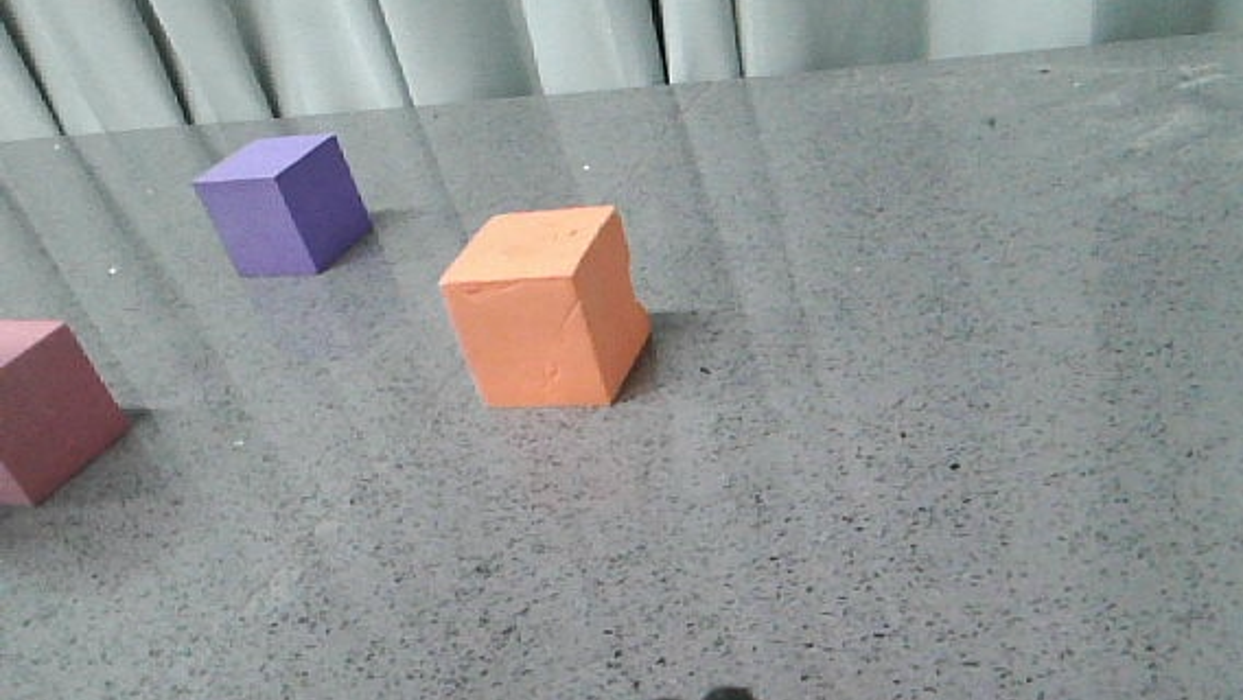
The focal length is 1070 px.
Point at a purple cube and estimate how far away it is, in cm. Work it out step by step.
Pixel: (285, 202)
Edge pixels: (223, 239), (350, 173)
Size in the image = sqrt((350 - 223)**2 + (239 - 173)**2) = 143 px
True size ~ 8.3 cm
Distance = focal length * true size / size in the image = 1070 * 8.3 / 143 = 62.1 cm
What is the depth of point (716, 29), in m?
0.739
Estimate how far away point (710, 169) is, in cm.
62.5
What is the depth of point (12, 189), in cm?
101.6
